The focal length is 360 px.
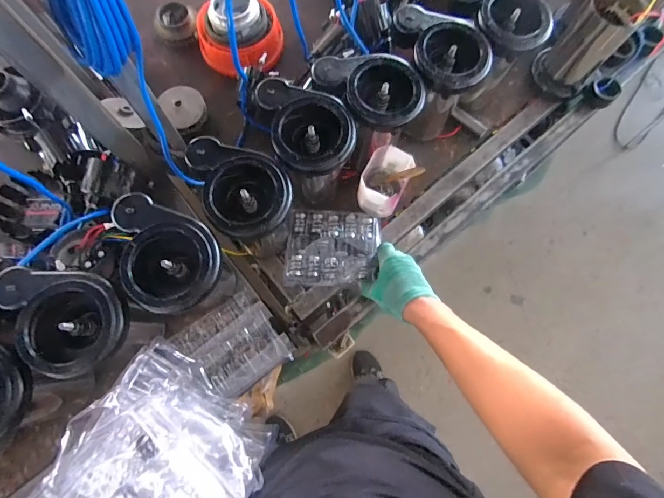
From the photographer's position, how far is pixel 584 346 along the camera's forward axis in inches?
53.60

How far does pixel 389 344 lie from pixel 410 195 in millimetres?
820

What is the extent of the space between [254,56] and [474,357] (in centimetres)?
66.4

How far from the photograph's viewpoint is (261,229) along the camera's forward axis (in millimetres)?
481

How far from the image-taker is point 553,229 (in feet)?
4.84

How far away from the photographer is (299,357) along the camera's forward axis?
132.3 cm

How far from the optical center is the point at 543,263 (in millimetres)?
1486

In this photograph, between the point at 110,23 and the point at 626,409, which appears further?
the point at 626,409

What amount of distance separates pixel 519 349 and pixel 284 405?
937mm

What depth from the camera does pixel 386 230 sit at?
2.135 ft

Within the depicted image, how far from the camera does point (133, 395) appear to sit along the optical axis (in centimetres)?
34.6

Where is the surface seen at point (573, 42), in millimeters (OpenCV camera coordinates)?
(429, -367, 636)

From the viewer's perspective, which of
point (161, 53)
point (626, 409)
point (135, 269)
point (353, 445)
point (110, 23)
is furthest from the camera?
point (626, 409)

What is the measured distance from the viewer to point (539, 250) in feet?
4.89

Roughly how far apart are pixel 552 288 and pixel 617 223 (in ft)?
1.34

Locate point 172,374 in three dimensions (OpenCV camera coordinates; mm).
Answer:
(-175, 138, 393)

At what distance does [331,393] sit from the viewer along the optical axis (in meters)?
1.32

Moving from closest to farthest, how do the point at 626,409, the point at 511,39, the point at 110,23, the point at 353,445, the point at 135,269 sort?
the point at 110,23 < the point at 353,445 < the point at 135,269 < the point at 511,39 < the point at 626,409

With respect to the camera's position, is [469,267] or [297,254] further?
[469,267]

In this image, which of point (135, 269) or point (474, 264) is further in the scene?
point (474, 264)

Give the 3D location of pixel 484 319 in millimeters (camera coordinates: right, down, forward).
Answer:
(602, 277, 1406)

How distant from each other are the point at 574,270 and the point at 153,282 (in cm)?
157.5

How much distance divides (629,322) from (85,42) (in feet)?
5.91
